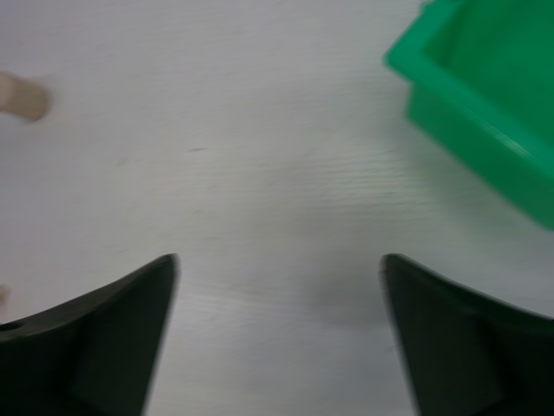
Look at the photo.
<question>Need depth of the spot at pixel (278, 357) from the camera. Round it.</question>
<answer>21 cm</answer>
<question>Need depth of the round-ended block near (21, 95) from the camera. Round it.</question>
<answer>26 cm</answer>
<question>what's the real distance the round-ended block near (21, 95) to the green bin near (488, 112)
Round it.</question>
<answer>31 cm</answer>
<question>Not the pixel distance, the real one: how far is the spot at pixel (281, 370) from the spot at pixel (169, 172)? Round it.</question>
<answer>15 cm</answer>
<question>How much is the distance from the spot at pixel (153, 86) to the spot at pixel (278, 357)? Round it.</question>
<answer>21 cm</answer>
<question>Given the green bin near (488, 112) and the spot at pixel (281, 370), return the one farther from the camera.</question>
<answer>the spot at pixel (281, 370)</answer>
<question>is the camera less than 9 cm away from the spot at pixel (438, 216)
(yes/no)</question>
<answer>no</answer>
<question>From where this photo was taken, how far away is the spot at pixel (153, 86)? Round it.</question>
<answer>25 cm</answer>
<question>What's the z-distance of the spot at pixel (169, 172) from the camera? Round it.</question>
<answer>24 cm</answer>
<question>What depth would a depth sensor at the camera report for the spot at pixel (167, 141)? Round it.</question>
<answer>25 cm</answer>
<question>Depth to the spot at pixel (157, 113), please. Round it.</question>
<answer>25 cm</answer>
